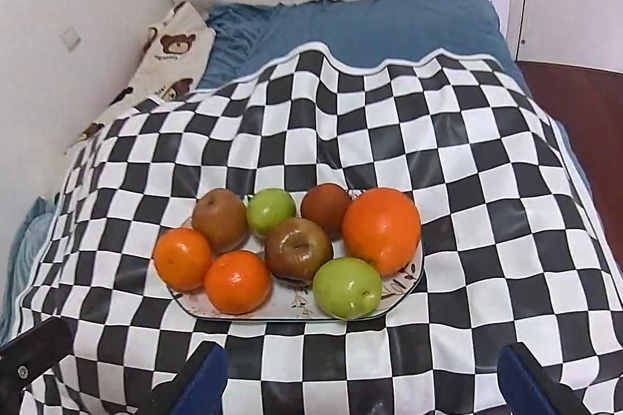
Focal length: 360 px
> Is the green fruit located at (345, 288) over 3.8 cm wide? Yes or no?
yes
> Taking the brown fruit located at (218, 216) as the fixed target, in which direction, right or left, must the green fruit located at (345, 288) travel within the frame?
left
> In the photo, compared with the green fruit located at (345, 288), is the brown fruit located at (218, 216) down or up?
up
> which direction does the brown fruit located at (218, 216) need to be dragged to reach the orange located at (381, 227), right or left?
right
